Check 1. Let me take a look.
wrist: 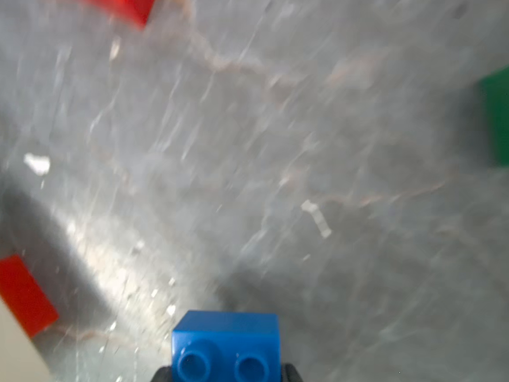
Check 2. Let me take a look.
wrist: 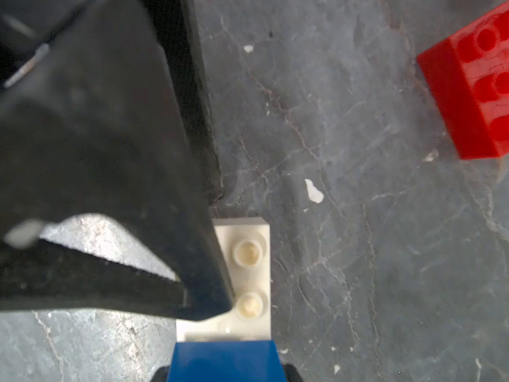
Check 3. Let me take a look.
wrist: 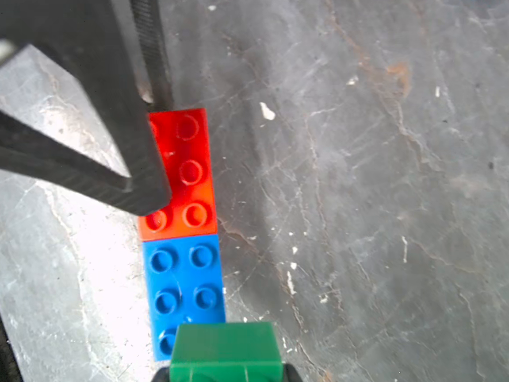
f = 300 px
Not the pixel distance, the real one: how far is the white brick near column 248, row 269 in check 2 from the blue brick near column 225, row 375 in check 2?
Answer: 29 mm.
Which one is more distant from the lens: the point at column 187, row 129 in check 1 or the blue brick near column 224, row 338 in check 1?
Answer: The point at column 187, row 129 in check 1.
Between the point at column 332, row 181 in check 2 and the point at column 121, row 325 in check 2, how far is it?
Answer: 114 mm.
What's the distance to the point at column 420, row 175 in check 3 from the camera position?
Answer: 196 mm.
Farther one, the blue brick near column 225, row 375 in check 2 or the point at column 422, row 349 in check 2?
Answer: The point at column 422, row 349 in check 2.
